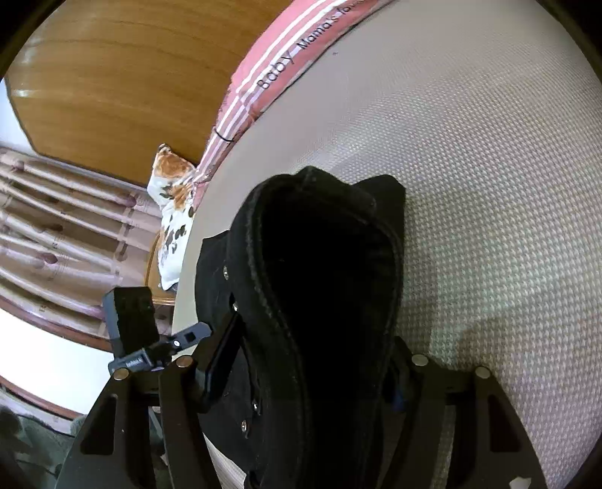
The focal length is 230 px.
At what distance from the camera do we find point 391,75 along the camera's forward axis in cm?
13.9

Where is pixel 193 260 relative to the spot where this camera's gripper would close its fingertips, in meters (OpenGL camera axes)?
(-0.289, 0.026, -0.454)

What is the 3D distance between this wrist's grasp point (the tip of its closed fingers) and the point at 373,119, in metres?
0.152

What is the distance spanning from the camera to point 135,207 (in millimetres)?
1024

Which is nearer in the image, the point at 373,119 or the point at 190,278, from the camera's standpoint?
the point at 373,119

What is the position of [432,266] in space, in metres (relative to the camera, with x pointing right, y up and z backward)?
(0.060, -0.005, -0.093)

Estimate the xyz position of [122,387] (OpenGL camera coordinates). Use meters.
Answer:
(-0.060, -0.044, -0.052)

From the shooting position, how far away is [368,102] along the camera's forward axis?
157 millimetres

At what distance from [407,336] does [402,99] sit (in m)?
0.154

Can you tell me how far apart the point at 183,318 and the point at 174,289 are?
58.2 centimetres

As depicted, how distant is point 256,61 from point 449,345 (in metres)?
0.462

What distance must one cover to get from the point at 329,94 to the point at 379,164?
0.146m

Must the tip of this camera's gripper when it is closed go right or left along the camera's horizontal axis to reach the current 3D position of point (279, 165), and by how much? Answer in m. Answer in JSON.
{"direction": "left", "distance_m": 0.026}

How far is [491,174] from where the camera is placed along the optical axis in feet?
0.242

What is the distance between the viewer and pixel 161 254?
0.932 metres

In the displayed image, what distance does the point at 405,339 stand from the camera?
0.310ft

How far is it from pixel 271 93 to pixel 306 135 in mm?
219

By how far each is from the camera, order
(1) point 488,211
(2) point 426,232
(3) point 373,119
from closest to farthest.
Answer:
(1) point 488,211 → (2) point 426,232 → (3) point 373,119

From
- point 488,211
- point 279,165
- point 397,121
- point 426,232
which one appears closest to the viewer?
point 488,211

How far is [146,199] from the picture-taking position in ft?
3.481

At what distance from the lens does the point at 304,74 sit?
11.74 inches

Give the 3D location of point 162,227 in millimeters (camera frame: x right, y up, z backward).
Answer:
(-684, 141, -1008)

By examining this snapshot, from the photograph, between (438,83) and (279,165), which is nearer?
(438,83)

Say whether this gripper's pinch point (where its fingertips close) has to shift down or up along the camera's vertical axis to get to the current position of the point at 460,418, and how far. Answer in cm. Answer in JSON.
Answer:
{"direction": "down", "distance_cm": 1.8}

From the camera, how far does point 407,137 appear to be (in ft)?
0.392

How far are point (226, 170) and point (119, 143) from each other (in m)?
0.707

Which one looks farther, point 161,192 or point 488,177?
point 161,192
